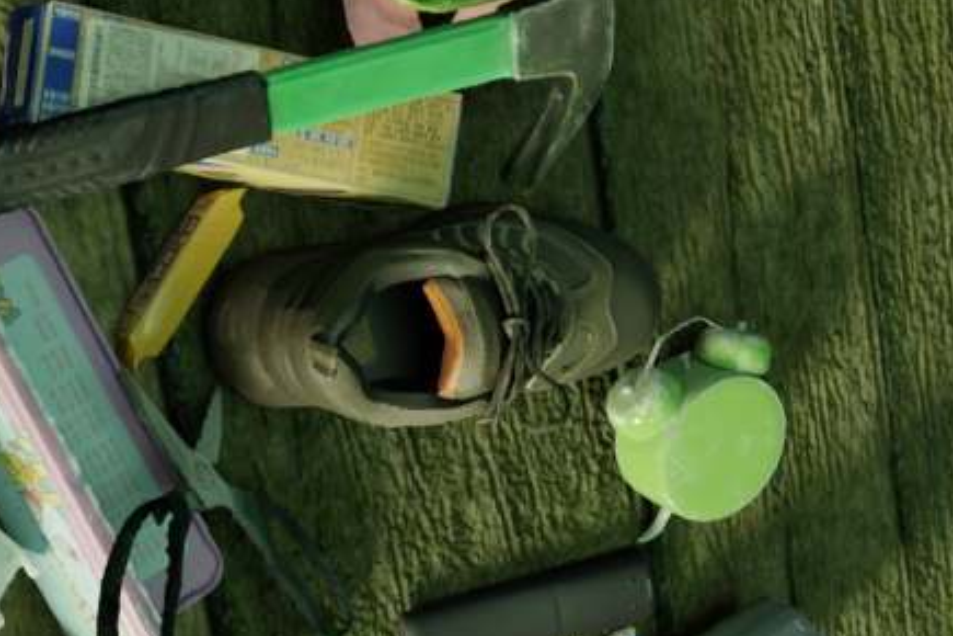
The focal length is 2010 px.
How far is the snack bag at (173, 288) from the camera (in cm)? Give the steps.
Edge pixels: (237, 187), (123, 364)
Real span parallel to the image plane ≈ 9.7 cm
Apparent span = sqrt((237 - 123)^2 + (364 - 187)^2) = 211 px
Distance from the camera = focal length * real span / apparent span = 2010 * 9.7 / 211 = 92.4 cm
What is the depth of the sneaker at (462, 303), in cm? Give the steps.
Edge pixels: (214, 372), (652, 268)
Real span parallel to the image plane ≈ 20.7 cm
Apparent span = sqrt((652 - 214)^2 + (372 - 268)^2) = 450 px
Distance from the camera = focal length * real span / apparent span = 2010 * 20.7 / 450 = 92.5 cm
